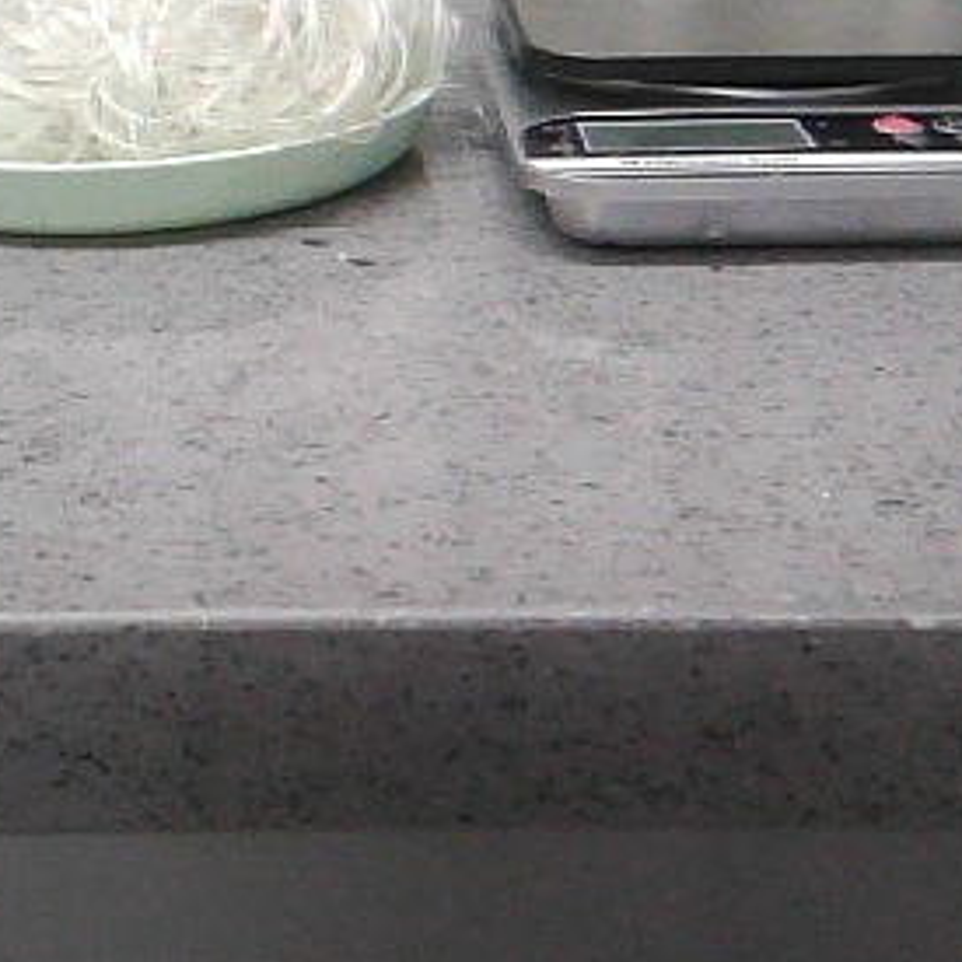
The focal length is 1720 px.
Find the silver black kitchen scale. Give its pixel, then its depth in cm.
(648, 96), 44.4 cm
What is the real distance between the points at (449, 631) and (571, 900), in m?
0.071
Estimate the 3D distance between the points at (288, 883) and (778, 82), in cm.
23.9
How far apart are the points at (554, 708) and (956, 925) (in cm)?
9.8
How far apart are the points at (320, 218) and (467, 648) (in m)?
0.185
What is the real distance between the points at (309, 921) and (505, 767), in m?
0.058
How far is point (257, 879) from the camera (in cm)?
30.0
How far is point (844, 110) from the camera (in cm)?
43.6
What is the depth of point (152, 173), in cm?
39.7
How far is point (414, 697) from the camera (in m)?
0.264
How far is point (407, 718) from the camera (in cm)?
26.5
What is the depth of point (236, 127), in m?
0.401
